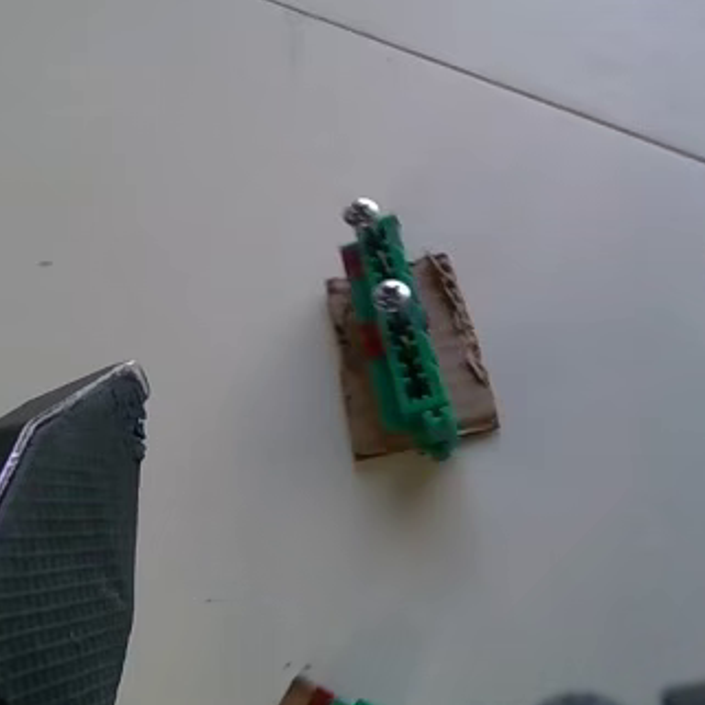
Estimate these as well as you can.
The real-world width of the small green terminal block seen at <411, 398> is close to 0.5 inches.
